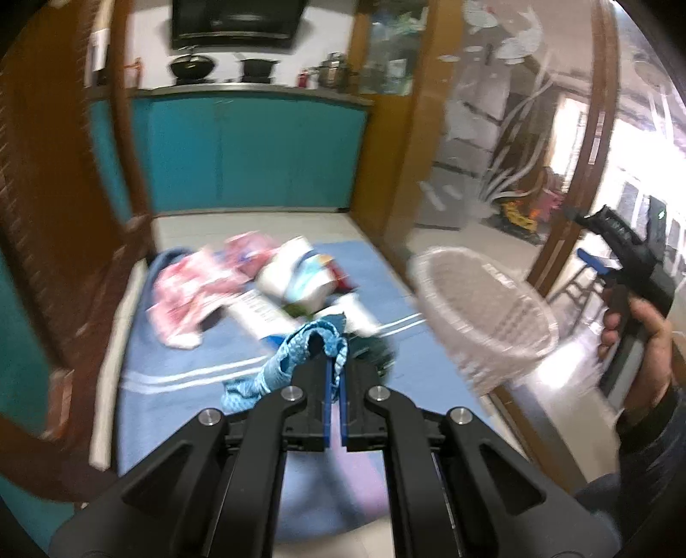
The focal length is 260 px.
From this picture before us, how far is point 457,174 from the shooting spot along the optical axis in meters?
0.860

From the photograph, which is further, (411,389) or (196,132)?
(196,132)

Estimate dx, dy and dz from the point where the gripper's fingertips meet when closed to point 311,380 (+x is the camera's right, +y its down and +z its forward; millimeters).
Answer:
(-7, 1, -43)

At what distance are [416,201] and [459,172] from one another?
28.5 cm

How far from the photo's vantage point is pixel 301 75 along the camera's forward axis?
1.456 meters

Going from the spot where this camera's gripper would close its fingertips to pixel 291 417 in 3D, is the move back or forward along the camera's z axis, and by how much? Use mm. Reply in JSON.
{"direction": "back", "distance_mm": 61}

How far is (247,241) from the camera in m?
0.374

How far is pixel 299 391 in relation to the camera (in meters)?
0.077

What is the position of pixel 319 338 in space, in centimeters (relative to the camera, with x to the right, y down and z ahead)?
(-0.6, 2.7, 11.5)

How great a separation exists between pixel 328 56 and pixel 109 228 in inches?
77.16

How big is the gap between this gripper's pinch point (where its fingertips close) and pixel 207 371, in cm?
19.3

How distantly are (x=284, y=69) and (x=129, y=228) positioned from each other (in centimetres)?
181.1

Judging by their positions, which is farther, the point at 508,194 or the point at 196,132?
the point at 196,132

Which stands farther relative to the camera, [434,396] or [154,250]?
[154,250]

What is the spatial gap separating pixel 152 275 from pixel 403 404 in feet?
1.249

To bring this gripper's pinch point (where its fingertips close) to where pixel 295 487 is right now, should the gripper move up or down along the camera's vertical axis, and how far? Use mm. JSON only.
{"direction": "down", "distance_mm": 144}

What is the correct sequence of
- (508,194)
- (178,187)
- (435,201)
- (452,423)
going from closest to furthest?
(452,423) < (508,194) < (435,201) < (178,187)

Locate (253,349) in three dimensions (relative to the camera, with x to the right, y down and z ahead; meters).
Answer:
(-0.091, 0.083, 0.287)

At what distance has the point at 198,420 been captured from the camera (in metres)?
0.061

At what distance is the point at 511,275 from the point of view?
45.4cm

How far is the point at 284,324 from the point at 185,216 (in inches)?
56.38

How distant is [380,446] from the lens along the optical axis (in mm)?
65

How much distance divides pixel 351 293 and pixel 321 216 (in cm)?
135.0

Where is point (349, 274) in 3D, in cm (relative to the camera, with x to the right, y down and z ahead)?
(2.7, -0.4, 43.4)

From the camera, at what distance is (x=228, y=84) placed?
1.021m

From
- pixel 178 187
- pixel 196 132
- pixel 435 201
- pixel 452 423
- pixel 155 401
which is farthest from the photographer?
pixel 178 187

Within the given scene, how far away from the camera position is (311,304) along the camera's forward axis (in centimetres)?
33.5
